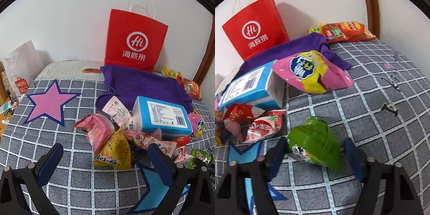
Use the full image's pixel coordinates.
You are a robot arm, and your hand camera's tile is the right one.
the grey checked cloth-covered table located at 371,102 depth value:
14.9 centimetres
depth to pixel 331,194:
8.7 centimetres
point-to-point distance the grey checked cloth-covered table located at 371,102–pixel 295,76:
12.3 centimetres
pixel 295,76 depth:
14.1 centimetres
